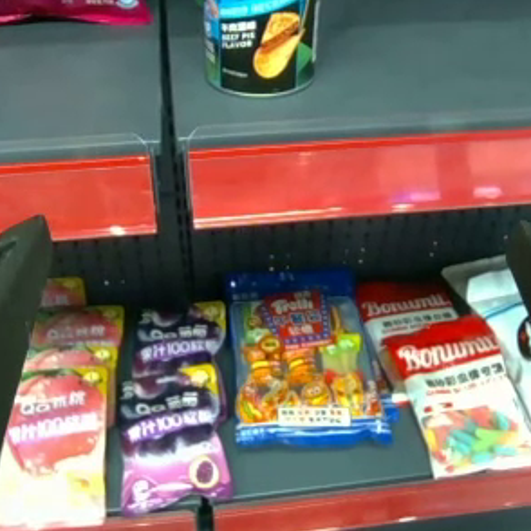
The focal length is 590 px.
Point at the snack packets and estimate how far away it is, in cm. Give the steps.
Position in the image: (293, 365)
Opposite edges: (235, 362), (367, 356)
Apparent span = sqrt((367 - 235)^2 + (362 - 356)^2) = 132 px
Real span ≈ 15.1 cm
Depth = focal length * real span / apparent span = 590 * 15.1 / 132 = 67.5 cm
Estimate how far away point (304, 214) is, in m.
0.299
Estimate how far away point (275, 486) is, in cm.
59.0
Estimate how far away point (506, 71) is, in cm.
34.1
